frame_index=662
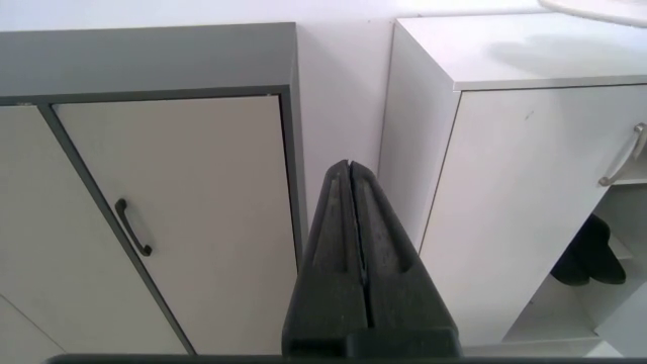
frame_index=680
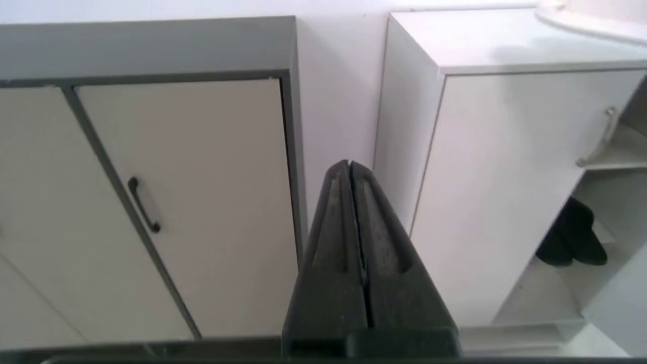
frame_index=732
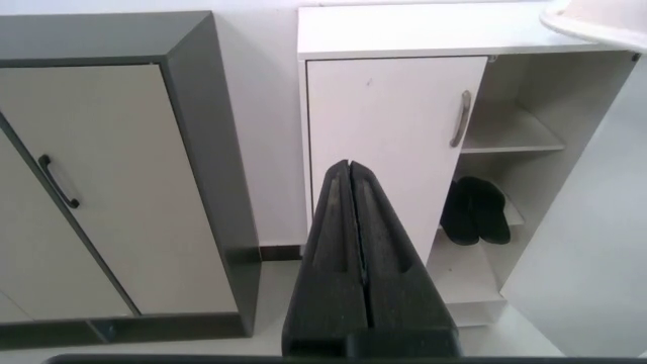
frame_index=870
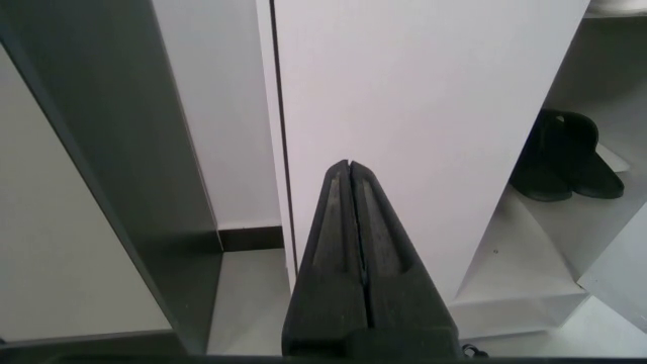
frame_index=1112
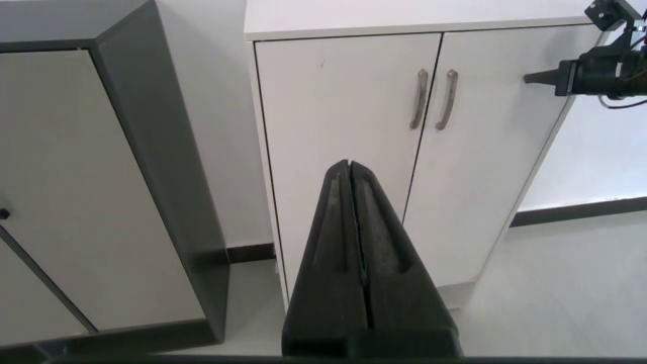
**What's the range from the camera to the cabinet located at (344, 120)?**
about 428 mm

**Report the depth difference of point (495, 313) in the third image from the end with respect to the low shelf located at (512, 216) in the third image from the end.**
about 104 mm

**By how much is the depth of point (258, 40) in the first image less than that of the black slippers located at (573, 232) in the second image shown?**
196 mm

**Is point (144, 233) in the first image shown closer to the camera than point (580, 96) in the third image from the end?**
yes

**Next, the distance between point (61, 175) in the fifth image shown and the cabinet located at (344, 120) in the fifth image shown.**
about 369 mm

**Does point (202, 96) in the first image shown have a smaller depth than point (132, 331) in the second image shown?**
yes

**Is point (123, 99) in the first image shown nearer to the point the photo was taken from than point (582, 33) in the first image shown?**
yes

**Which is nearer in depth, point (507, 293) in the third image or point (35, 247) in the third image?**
point (35, 247) in the third image

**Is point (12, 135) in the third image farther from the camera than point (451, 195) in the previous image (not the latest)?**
yes

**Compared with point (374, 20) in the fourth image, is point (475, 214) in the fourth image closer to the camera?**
no

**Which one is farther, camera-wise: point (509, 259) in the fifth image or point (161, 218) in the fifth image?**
point (509, 259) in the fifth image

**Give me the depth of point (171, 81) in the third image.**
about 388 mm

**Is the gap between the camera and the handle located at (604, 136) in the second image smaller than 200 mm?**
no

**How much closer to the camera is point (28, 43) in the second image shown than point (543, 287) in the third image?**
197 mm

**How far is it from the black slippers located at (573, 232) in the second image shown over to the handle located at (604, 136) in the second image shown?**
about 286 mm

